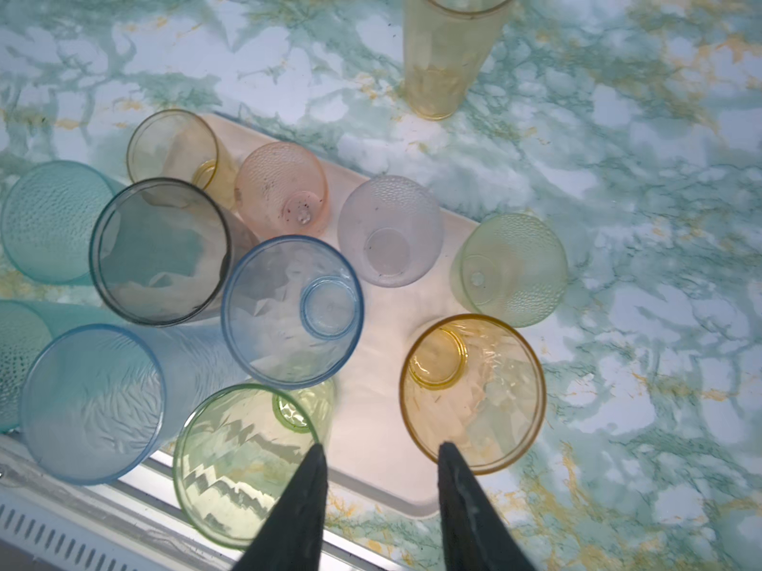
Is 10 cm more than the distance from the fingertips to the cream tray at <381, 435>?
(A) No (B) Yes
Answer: A
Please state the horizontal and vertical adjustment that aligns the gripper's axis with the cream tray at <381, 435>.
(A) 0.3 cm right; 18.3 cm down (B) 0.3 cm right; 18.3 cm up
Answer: A
